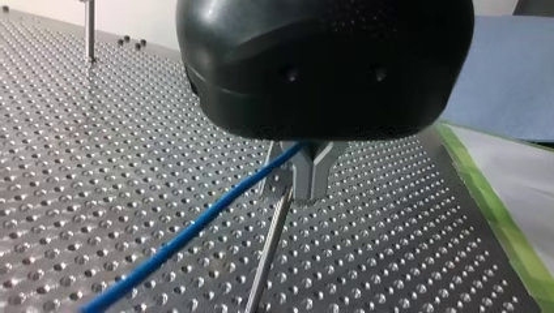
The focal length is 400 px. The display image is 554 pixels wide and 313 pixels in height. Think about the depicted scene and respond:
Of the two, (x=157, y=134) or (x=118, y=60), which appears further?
(x=118, y=60)

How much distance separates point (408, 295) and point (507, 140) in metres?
0.583

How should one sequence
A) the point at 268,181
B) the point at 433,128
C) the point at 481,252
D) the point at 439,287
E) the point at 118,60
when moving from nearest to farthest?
1. the point at 268,181
2. the point at 439,287
3. the point at 481,252
4. the point at 118,60
5. the point at 433,128

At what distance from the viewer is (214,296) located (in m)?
0.274

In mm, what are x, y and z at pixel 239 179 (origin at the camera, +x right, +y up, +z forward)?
(-43, -11, 408)

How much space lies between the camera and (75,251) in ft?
0.916

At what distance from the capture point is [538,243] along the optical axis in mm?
449

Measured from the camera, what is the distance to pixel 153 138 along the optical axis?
43.7 cm

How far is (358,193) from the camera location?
0.443 metres

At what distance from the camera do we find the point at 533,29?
1.023 m

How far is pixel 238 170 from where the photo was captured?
42.2 centimetres

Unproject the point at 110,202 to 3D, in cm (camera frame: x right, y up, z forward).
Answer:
(-14.2, -2.8, 33.1)

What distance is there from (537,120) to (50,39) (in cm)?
92.6

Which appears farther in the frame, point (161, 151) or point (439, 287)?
point (161, 151)

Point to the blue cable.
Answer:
[196,226]

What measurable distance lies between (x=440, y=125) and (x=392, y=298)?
49.8 centimetres

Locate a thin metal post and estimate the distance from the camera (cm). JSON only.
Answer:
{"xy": [265, 257], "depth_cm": 23.6}

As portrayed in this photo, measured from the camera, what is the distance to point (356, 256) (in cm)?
34.7

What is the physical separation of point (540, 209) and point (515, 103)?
1.368ft
